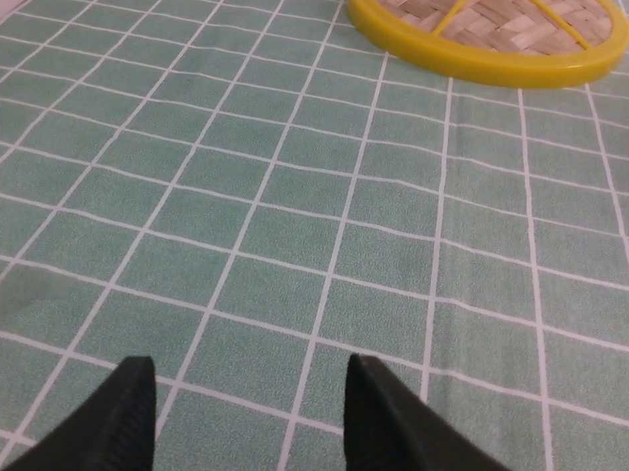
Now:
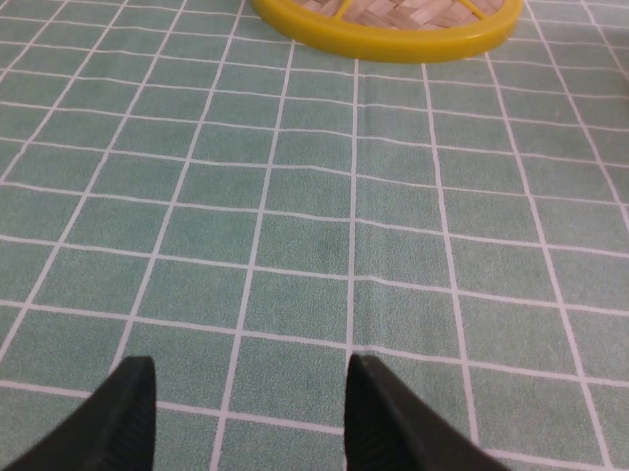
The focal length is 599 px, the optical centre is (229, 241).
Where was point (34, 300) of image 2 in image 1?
[118, 281]
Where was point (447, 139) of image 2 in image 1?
[540, 169]
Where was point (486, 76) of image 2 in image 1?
[585, 108]
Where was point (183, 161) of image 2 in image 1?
[269, 162]
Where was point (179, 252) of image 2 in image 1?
[259, 251]
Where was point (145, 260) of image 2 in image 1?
[225, 255]
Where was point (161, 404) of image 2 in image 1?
[232, 398]
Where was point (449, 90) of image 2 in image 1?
[545, 119]
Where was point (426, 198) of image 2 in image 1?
[515, 226]
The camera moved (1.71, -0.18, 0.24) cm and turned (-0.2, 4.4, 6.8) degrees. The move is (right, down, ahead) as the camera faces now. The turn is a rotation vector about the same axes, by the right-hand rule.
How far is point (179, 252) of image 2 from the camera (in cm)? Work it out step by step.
In image 1: (259, 251)
Lens distortion: small
Corrected for the turn = (259, 251) rotated by (0.2, -4.4, -6.8) degrees = (214, 248)
Parallax in x = 214 - 179 = 35 px
Pixels from centre = 214 - 229 = -15 px
Depth = (focal length · move right - pixels from centre · move ahead) / parallax = (599 · 1.71 - (-15) · 0.24) / 35 = (1024.29 - (-3.6)) / 35 = 1027.89 / 35 = 29.4 cm
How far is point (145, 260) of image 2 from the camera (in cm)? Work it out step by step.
In image 1: (225, 255)
Lens distortion: small
Corrected for the turn = (225, 255) rotated by (0.2, -4.4, -6.8) degrees = (181, 256)
Parallax in x = 181 - 145 = 36 px
Pixels from centre = 181 - 229 = -48 px
Depth = (focal length · move right - pixels from centre · move ahead) / parallax = (599 · 1.71 - (-48) · 0.24) / 36 = (1024.29 - (-11.52)) / 36 = 1035.81 / 36 = 28.8 cm
